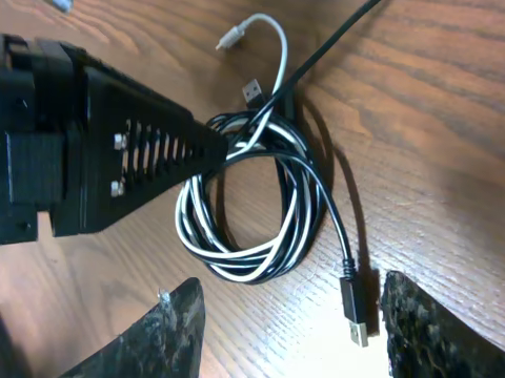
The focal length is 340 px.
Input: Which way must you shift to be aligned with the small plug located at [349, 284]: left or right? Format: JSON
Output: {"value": "right"}
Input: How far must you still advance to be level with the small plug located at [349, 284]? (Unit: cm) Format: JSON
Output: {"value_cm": 6.5}
